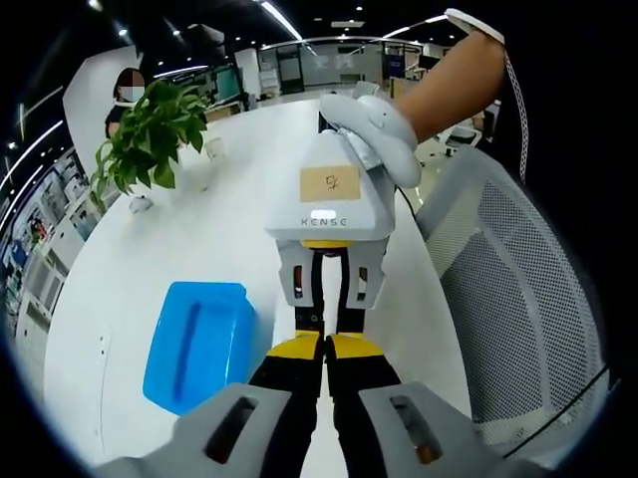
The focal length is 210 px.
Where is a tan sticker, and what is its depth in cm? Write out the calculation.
Pixel: (329, 183)
Edge pixels: (299, 185), (359, 182)
Span in pixels = √((359 - 299)² + (185 - 182)²) = 60 px
Physical span ≈ 2.5 cm
Distance from the camera = focal length × physical span / span in pixels = 210 × 2.5 / 60 = 8.8 cm
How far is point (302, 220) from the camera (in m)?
0.09
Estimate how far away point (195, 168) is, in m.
0.62
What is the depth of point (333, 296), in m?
0.26
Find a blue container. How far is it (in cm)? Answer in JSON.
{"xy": [200, 348], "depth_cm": 21.6}
